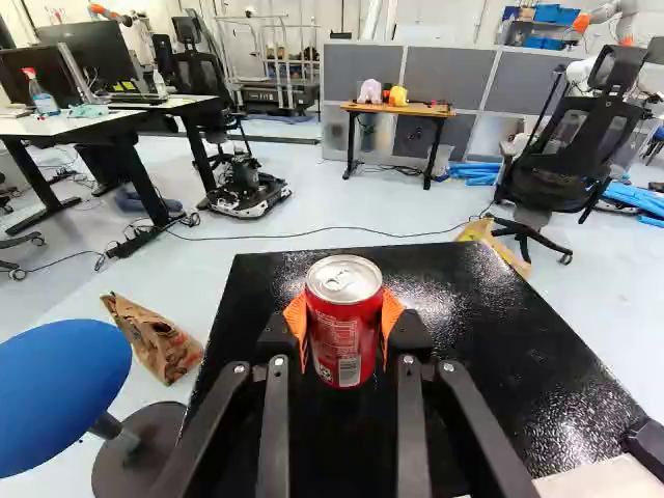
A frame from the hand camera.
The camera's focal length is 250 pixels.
From the viewpoint of this photo, the low machine near (250, 189) is 2.05 meters away.
From the viewpoint of this photo, the wooden table near (420, 110) is 2.19 meters away.
From the viewpoint of this photo, the white desk near (62, 128) is 1.08 meters away.
